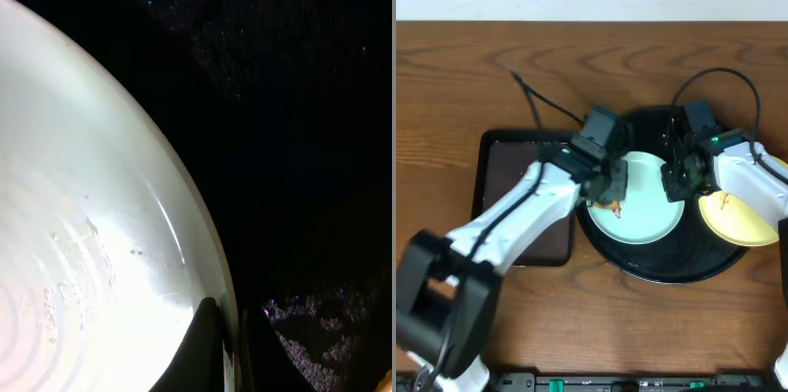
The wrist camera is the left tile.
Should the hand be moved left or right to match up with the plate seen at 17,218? left
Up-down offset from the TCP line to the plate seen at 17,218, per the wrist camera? up 2.4 cm
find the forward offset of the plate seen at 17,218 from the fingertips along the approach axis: 1.5 cm
